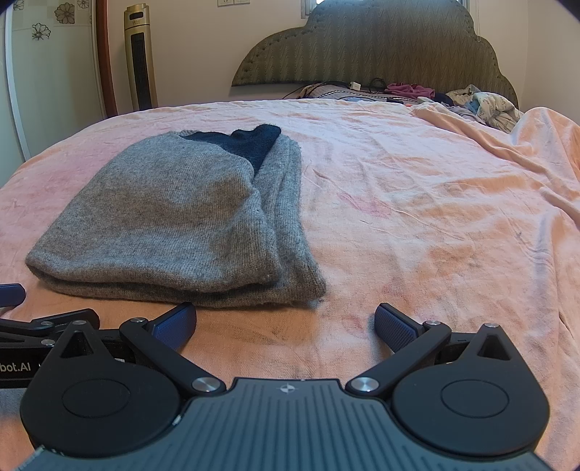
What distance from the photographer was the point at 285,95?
4.283ft

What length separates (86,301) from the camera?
0.145 metres

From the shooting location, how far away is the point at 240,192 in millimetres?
183

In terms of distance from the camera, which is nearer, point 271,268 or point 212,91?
point 271,268

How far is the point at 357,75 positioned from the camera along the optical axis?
1238 mm

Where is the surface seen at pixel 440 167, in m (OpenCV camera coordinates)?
(0.200, -0.098, 0.300)

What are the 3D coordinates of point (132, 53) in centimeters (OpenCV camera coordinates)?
(-72.3, -89.0, 86.9)

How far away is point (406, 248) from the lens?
184 mm

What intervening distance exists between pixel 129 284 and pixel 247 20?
57.84 inches

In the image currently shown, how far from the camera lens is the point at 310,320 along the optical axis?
143 millimetres

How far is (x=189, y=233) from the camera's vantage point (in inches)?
6.85

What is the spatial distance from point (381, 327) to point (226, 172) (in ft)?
0.508

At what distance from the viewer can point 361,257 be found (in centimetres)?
18.0

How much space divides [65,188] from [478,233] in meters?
0.501

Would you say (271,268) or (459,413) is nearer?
(459,413)

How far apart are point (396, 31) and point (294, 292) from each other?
5.363ft

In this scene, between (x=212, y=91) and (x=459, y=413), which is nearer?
(x=459, y=413)

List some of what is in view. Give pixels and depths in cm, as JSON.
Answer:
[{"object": "padded headboard", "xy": [377, 47], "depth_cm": 113.2}, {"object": "sweater", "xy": [174, 217], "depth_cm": 18.2}, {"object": "tall tower fan", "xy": [140, 58], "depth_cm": 90.0}]
